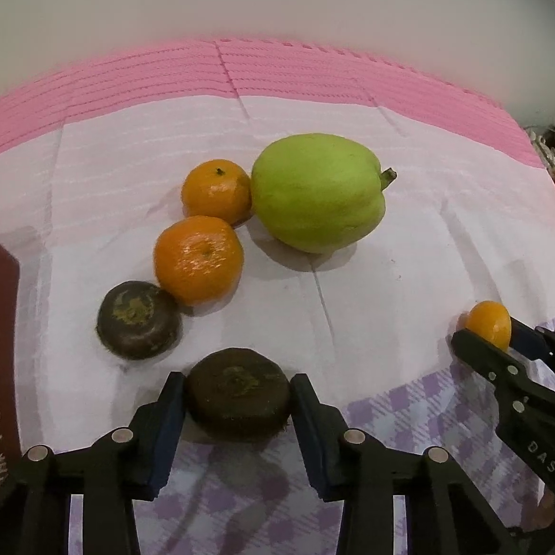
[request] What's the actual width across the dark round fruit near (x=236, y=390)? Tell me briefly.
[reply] That'd be about 0.039 meters.
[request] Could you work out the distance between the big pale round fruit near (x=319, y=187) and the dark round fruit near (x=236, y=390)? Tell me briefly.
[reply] 0.083 meters
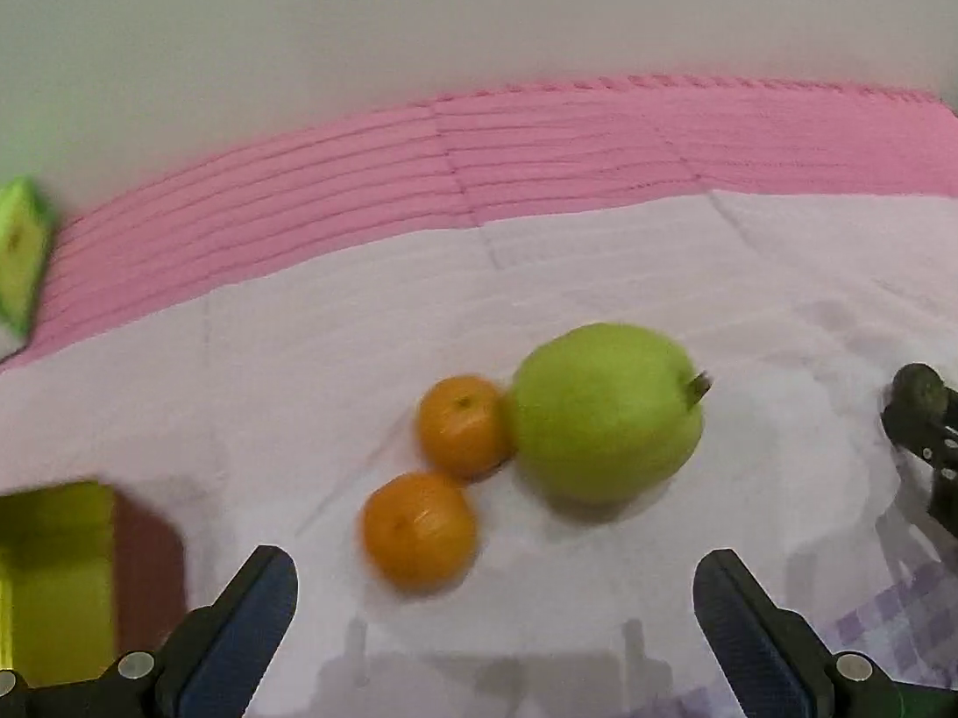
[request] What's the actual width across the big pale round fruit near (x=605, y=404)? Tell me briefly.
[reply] That'd be about 0.065 meters.
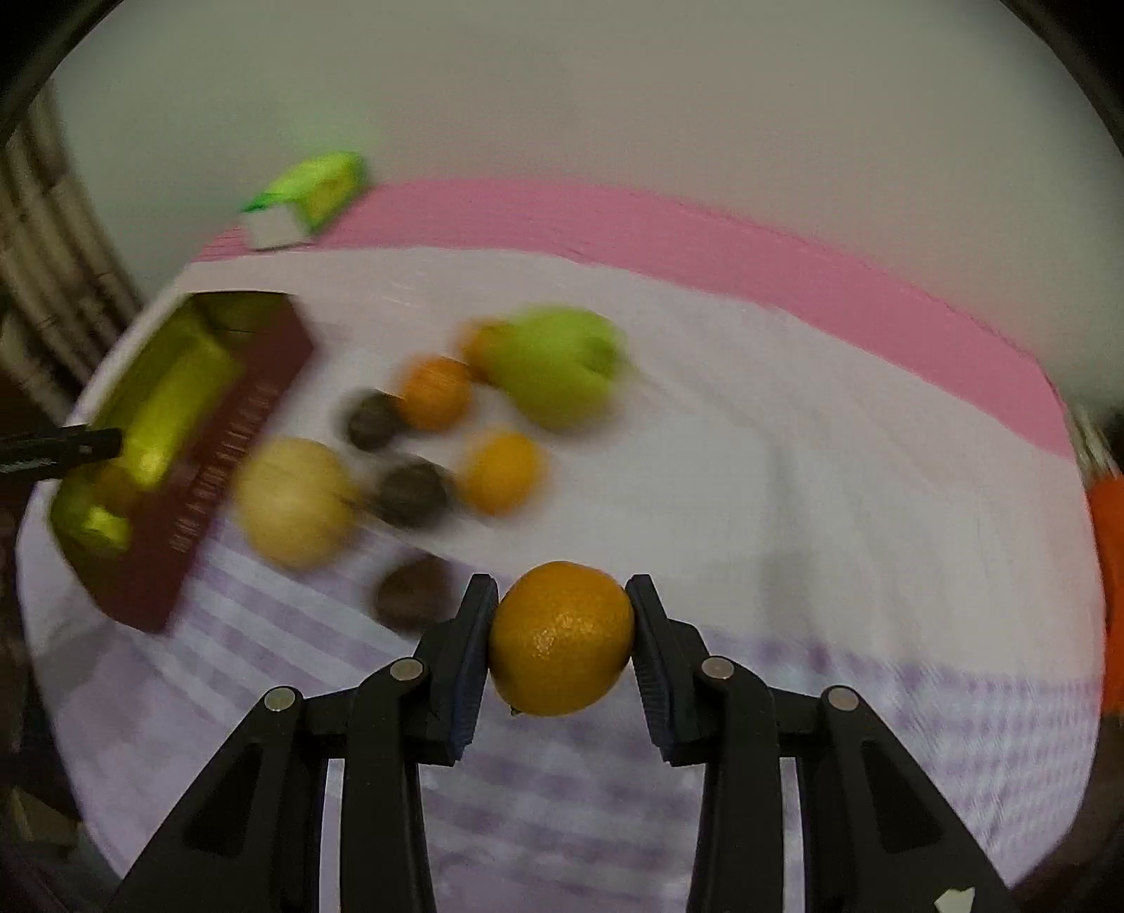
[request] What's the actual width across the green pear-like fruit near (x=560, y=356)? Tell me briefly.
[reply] That'd be about 0.058 meters.
